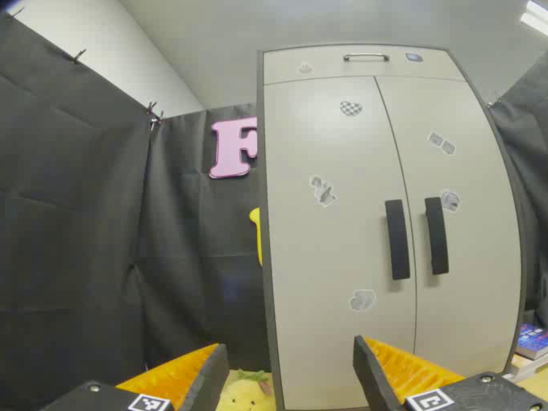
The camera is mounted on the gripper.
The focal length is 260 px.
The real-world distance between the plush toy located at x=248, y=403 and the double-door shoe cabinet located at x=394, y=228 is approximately 613 mm.
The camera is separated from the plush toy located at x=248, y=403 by 482 mm.
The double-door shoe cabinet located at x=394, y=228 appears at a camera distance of 399 mm.
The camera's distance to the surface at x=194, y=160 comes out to 1223 mm.
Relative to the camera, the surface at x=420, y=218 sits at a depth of 424 mm.
